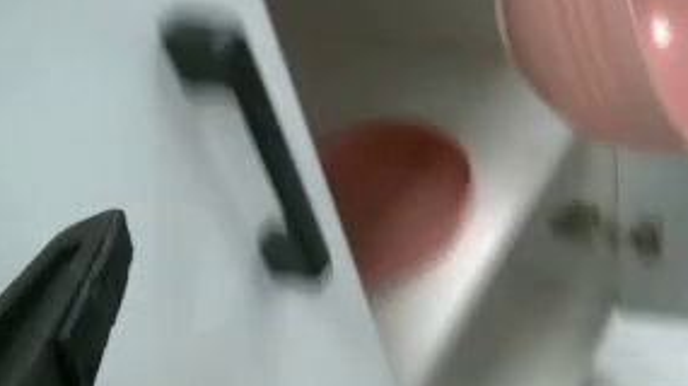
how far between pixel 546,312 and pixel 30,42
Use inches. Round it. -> about 27 inches
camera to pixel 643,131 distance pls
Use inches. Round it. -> about 14 inches
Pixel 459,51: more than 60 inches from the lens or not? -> no
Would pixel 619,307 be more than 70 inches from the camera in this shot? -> no
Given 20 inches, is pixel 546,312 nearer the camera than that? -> no
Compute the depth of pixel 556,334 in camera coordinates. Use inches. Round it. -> about 30 inches
